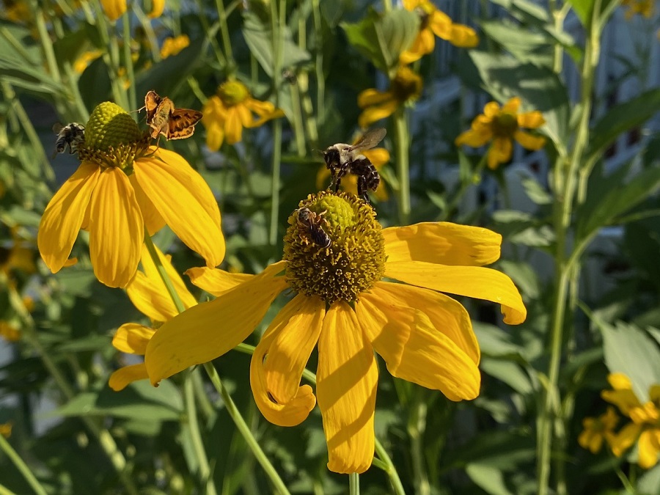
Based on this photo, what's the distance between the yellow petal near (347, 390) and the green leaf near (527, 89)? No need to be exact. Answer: 203 millimeters
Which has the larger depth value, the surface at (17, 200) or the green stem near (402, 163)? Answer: the surface at (17, 200)
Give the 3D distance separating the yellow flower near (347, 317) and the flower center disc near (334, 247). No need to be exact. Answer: 18 millimeters
